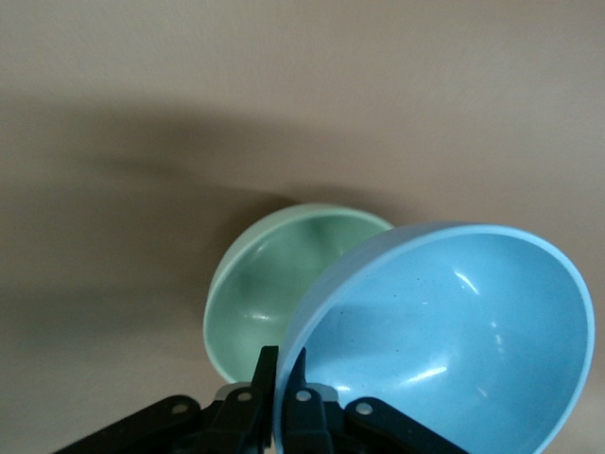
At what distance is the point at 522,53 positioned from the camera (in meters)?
0.241

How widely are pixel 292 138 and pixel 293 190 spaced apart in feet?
0.105

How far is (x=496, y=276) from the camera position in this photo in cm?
16.4

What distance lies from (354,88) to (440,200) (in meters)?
0.107

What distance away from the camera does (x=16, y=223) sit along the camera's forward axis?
0.188m

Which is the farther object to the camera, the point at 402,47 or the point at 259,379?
the point at 402,47

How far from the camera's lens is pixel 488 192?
0.280m

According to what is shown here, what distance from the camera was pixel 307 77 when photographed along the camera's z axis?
207 mm

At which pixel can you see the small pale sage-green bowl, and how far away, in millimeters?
(259,293), 227 millimeters

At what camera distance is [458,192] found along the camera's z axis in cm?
27.0

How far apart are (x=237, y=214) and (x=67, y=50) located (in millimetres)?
114

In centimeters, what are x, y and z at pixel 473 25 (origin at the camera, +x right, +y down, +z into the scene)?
(10.2, -12.6, 22.2)

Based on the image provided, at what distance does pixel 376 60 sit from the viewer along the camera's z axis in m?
0.215

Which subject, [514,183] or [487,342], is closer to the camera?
[487,342]

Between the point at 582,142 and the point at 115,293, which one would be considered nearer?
the point at 115,293

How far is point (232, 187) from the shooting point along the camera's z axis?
0.216 metres

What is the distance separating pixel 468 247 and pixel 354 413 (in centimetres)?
8.9

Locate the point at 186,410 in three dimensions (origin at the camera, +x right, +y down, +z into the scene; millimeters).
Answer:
(-36, 54, 109)
